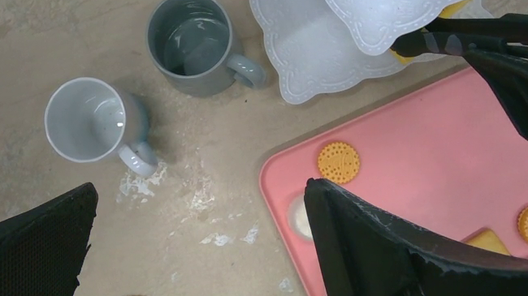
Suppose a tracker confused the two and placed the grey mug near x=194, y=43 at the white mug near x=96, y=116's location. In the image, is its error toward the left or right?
left
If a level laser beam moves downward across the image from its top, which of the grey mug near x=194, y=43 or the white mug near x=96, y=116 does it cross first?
the grey mug
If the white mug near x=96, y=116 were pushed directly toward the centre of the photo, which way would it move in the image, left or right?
right
